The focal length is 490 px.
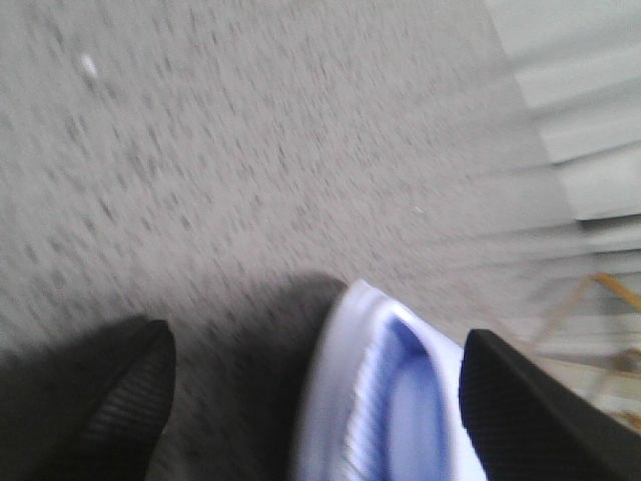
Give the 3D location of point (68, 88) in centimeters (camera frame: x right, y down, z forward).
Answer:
(-5.8, -3.0, 11.5)

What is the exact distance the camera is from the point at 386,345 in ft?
0.489

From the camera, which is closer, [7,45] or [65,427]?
[65,427]

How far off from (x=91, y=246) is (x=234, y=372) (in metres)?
0.058

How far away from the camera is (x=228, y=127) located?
0.159 m

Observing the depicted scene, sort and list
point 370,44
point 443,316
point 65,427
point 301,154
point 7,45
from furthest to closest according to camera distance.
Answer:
1. point 443,316
2. point 370,44
3. point 301,154
4. point 7,45
5. point 65,427

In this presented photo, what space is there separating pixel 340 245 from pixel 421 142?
0.399 ft

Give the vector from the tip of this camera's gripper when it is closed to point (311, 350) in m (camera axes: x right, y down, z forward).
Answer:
(-0.003, 0.014, 0.064)

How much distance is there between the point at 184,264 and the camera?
0.137 meters

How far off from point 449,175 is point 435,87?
60mm

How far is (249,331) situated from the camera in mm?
155

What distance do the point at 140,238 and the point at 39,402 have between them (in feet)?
0.139

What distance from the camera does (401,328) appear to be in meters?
0.159

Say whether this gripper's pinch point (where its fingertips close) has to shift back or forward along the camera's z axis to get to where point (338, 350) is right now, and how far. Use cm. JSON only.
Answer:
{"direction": "forward", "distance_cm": 2.3}

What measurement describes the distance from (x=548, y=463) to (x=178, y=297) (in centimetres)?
9.4

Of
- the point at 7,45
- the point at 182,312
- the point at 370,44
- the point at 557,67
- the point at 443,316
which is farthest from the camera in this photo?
the point at 557,67

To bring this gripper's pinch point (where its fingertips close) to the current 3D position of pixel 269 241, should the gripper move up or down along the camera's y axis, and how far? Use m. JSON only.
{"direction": "up", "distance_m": 0.026}

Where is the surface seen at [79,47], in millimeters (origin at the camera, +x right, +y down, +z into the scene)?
(-58, -41, 119)

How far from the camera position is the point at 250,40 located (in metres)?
0.174

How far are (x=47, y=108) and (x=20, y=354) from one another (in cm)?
5.3

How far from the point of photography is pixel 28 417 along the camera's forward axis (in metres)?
0.082

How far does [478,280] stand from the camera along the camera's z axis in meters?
0.356

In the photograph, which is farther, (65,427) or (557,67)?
(557,67)

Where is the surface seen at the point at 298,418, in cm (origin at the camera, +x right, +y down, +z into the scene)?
(-0.8, 6.7, 16.9)

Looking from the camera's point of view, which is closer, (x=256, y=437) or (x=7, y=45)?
(x=7, y=45)

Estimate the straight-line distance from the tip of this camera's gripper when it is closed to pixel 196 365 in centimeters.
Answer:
3.9

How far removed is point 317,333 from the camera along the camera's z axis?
0.185 meters
